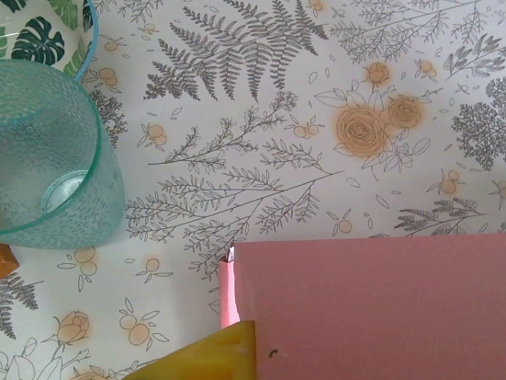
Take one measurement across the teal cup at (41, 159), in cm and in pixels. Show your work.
Real size ≈ 8.0 cm
Edges: (41, 63), (41, 247)
Apparent size = 247 - 63 = 184 px
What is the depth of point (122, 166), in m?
0.245
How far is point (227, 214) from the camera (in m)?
0.244
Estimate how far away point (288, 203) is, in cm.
25.1
